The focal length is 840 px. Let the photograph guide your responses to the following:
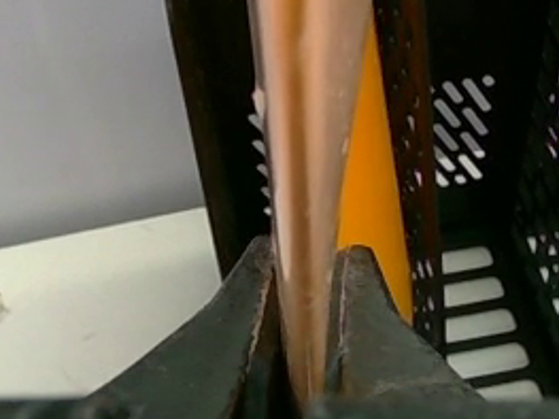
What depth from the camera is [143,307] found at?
52.8cm

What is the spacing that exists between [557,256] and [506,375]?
82 mm

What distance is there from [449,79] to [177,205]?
0.24 metres

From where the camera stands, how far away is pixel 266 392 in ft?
0.29

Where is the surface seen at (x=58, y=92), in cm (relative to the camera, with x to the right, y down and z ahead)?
(-12.8, -6.8, 49.4)

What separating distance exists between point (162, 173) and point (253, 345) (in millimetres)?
472

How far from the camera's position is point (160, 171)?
0.56 metres

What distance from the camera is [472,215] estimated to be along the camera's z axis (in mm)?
509

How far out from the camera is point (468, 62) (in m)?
0.41

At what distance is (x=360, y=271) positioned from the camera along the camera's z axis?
0.12 m

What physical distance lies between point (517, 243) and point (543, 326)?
0.06 m

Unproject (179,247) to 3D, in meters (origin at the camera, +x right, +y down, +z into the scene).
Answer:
(-0.064, 0.024, 0.554)

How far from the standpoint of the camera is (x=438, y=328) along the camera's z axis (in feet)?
1.20

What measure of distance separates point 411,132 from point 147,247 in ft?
0.92

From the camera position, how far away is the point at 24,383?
1.649 ft

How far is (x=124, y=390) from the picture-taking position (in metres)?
0.09

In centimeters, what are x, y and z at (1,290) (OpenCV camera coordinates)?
(-17.5, 5.1, 54.6)
